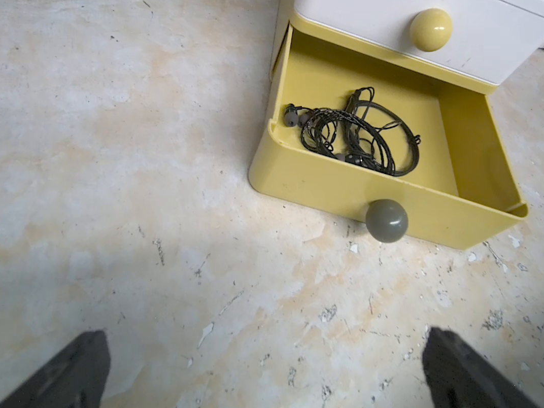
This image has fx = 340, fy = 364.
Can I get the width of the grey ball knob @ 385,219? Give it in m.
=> The grey ball knob @ 385,219: about 0.028 meters.
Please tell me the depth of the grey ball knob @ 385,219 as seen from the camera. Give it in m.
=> About 0.232 meters from the camera.
